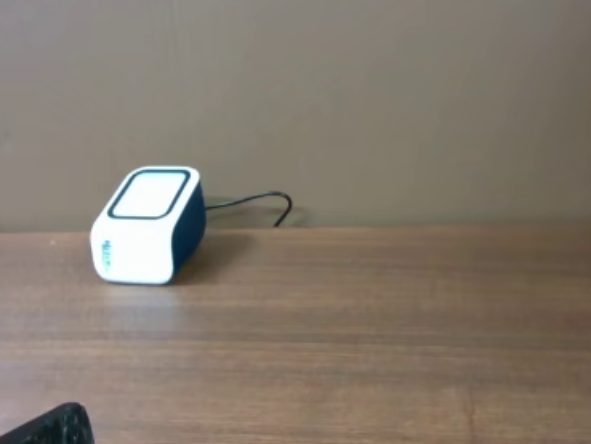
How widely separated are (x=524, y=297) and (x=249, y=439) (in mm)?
278

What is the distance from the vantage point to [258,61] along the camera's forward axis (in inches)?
23.07

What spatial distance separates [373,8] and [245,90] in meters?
0.167

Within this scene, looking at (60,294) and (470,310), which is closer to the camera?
(470,310)

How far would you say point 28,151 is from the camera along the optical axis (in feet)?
2.217

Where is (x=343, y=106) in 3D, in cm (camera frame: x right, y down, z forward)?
(5.6, -13.0, 59.2)

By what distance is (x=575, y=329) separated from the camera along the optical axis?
0.407 metres

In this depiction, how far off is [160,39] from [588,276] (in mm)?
513

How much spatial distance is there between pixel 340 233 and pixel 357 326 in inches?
7.51

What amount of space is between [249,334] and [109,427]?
0.424ft

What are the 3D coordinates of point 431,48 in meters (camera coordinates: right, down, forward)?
(0.147, -0.185, 0.550)

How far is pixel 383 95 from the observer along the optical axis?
579mm

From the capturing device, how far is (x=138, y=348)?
0.443 metres

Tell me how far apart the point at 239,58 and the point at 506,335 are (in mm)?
402

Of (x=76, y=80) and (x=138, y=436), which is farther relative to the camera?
(x=76, y=80)

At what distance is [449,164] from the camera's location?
0.599 m

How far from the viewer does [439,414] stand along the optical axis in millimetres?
338

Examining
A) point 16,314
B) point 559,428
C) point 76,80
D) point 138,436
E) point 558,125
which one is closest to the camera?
point 559,428

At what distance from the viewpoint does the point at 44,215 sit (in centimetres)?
71.1

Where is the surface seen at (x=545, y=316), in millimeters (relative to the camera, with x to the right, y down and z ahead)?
(216, 82, 428)

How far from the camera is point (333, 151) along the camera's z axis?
2.017ft

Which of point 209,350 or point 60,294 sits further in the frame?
point 60,294

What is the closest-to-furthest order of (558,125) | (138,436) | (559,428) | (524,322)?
(559,428) < (138,436) < (524,322) < (558,125)
